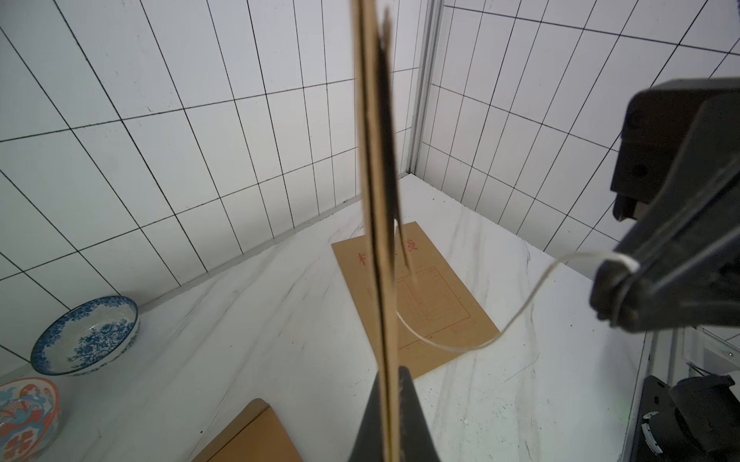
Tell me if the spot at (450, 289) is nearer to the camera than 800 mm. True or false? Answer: true
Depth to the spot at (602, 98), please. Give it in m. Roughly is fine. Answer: Its depth is about 0.50 m.
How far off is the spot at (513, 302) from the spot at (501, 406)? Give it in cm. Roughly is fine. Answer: I'd say 21 cm.
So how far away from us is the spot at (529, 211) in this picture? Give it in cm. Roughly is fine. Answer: About 70 cm.
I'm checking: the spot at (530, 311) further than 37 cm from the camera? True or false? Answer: true
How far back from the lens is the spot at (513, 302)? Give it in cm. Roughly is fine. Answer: 56 cm.
